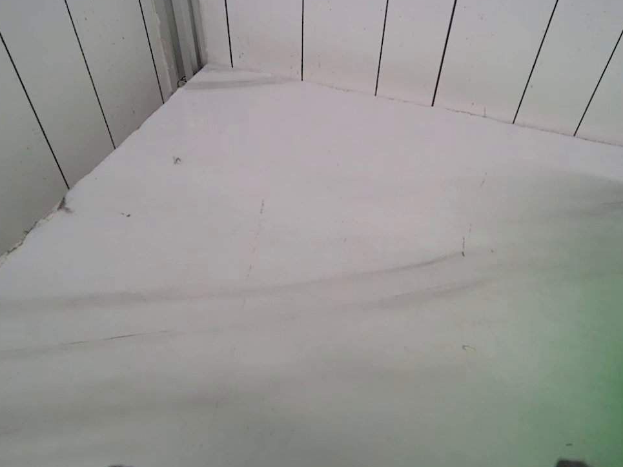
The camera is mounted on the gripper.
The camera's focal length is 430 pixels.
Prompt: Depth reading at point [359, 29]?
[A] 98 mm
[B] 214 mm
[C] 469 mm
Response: [C] 469 mm

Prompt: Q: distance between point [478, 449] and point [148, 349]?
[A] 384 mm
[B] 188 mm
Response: [B] 188 mm

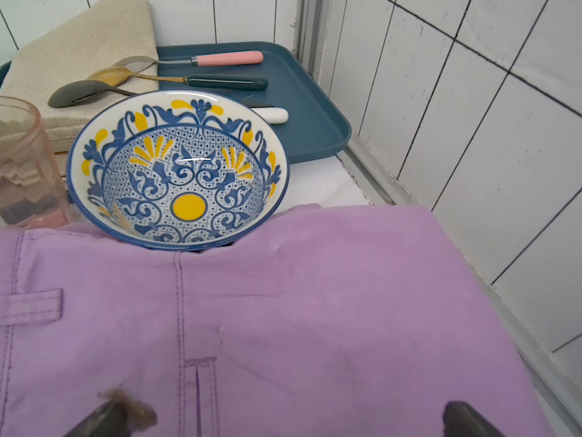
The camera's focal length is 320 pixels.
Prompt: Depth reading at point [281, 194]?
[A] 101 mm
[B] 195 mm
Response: [B] 195 mm

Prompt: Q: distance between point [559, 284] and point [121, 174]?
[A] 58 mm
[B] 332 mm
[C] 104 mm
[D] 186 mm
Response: [B] 332 mm

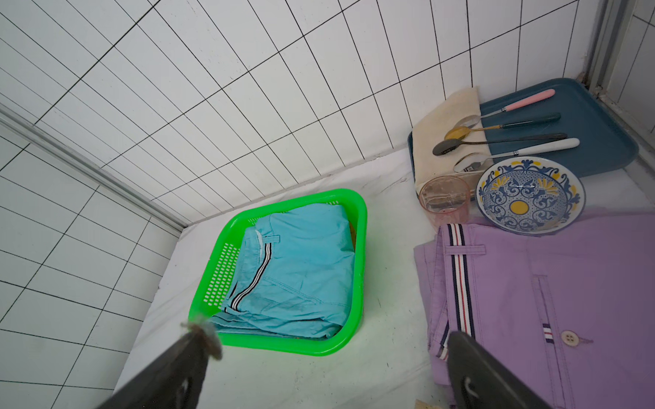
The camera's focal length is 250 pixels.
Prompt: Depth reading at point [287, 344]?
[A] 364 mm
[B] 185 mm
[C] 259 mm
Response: [A] 364 mm

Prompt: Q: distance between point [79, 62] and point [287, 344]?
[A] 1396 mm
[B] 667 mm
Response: [B] 667 mm

